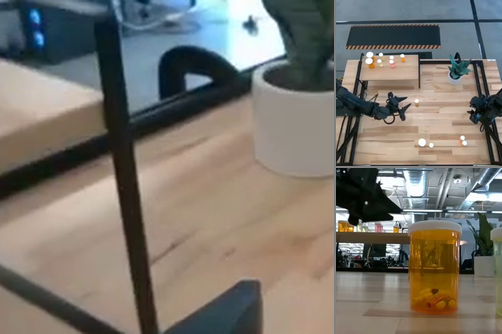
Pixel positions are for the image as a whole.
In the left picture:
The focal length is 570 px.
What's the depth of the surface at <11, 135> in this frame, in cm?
around 21.9 centimetres

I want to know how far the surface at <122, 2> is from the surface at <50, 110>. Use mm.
around 3663 millimetres

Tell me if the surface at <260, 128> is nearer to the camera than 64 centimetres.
yes

